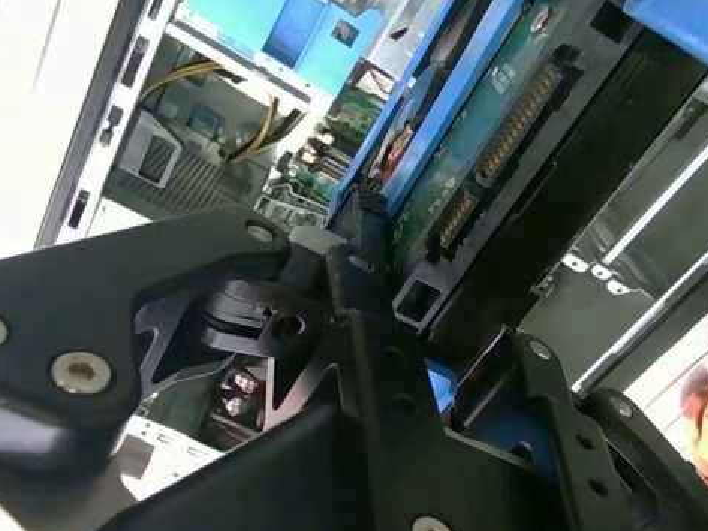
Could you estimate how far the spot at pixel x=65, y=278 is from the camera? Tell me briefly. Answer: The camera is 8.0 centimetres from the spot at pixel x=65, y=278.
What is the depth value of the spot at pixel x=683, y=416? Tell me briefly. Answer: Close to 58.4 centimetres.
Give the depth of the spot at pixel x=439, y=148 relative to the camera. Tell me briefly. Answer: About 14.9 centimetres.
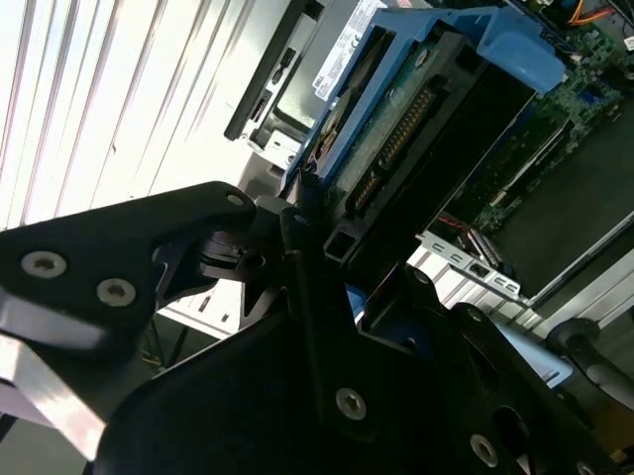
Could you estimate how far the spot at pixel x=153, y=271 is from the camera? Tell me briefly. Answer: The camera is 7.6 centimetres from the spot at pixel x=153, y=271.
What is the depth value of the spot at pixel x=481, y=173? Tell me briefly. Answer: Close to 46.0 centimetres.
Give the depth of the spot at pixel x=301, y=340 relative to the camera. Tell me briefly. Answer: About 7.5 centimetres.
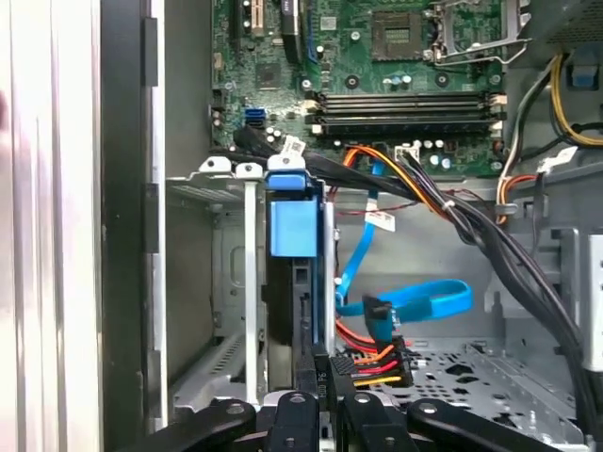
Could you estimate how far the spot at pixel x=468, y=316 is from the camera? Tell me briefly. Answer: The camera is 32.5 centimetres from the spot at pixel x=468, y=316.
What is the depth value of the spot at pixel x=299, y=343? Tell me briefly. Answer: Close to 18.0 centimetres.
Give the depth of the spot at pixel x=445, y=287 relative to the camera. Tell me briefly. Answer: About 19.1 centimetres.
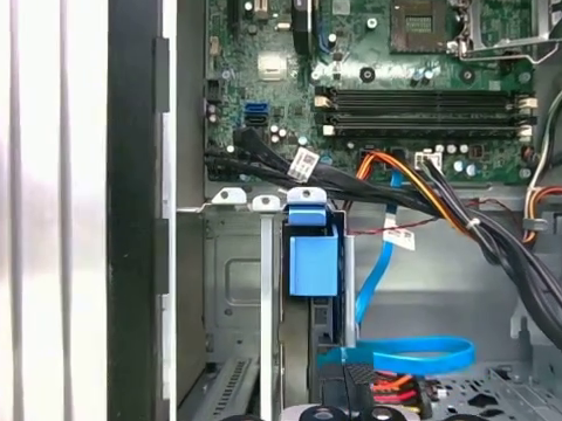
Could you estimate how far the spot at pixel x=86, y=171 is from the camera? Tell me briefly. Answer: The camera is 37.7 centimetres from the spot at pixel x=86, y=171.
What is the depth value of the spot at pixel x=48, y=335? Tell me briefly. Answer: Close to 38.0 centimetres.
Give the depth of the spot at pixel x=443, y=276 relative to the camera. Tell me briefly. Answer: About 35.6 centimetres.
